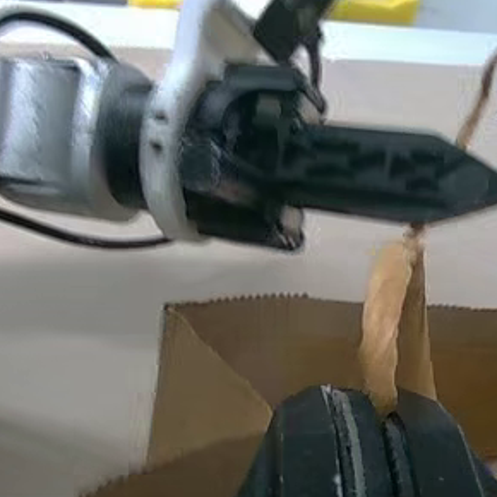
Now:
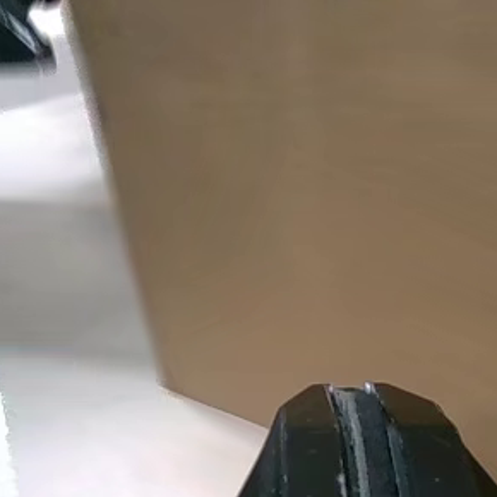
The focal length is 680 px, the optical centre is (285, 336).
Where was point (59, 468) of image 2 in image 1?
out of view
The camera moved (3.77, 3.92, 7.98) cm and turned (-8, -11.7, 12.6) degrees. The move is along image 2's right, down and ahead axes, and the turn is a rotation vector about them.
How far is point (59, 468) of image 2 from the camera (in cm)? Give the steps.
Match in image 1: out of view, so can't triangulate
Depth ≈ 20.2 cm
